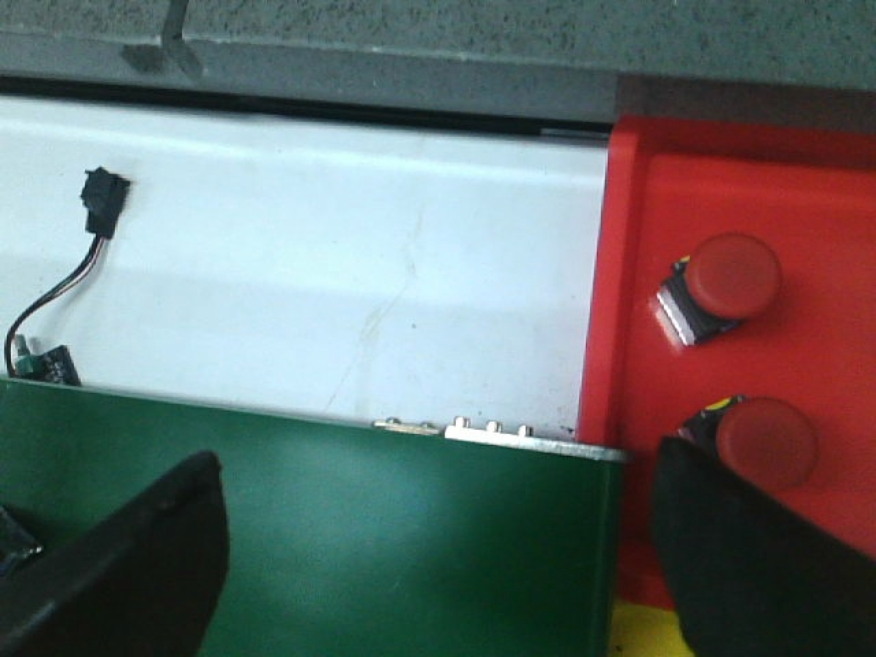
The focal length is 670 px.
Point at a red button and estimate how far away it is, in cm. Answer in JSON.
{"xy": [734, 273], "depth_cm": 28.0}
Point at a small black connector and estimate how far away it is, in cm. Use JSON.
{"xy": [104, 190], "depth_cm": 39.2}
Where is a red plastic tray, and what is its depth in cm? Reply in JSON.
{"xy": [689, 181], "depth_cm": 36.1}
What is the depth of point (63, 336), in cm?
39.0
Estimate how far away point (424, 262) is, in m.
0.373
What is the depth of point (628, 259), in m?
0.343
